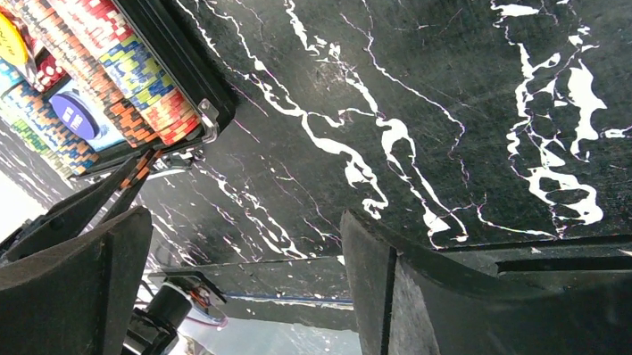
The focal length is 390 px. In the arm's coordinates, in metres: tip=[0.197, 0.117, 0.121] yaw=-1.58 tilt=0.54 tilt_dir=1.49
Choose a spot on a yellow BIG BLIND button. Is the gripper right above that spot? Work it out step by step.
Yellow BIG BLIND button: pixel (2, 35)
Going straight down, the gripper lands at: (351, 72)
Error right in the image: about -0.272 m
Error up in the image: about -0.033 m (measured parallel to the ground, though from here the point appears above the landing spot)
Image right, in the arm's axes = (cos(yaw), sin(yaw)) = (cos(-1.58), sin(-1.58)) = (-0.009, -1.000)
Image up, in the arm's axes = (-sin(yaw), cos(yaw)) = (1.000, -0.009)
Move = error right * image right + error up * image up = -0.272 * (-0.009, -1.000) + (-0.033) * (1.000, -0.009) = (-0.031, 0.272) m
New position = tip + move = (0.197, 0.117) + (-0.031, 0.272) = (0.166, 0.389) m
Length of the move = sqrt((-0.031)^2 + 0.272^2) = 0.274 m
Lined up (within 0.02 m)? 0.274 >= 0.02, so no
